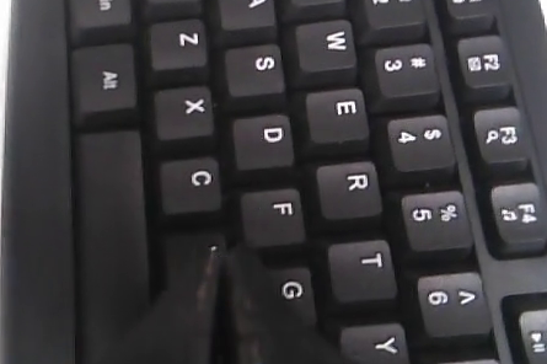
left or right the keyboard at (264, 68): Right
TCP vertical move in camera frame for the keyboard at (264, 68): Up
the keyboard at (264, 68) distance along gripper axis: 5 cm
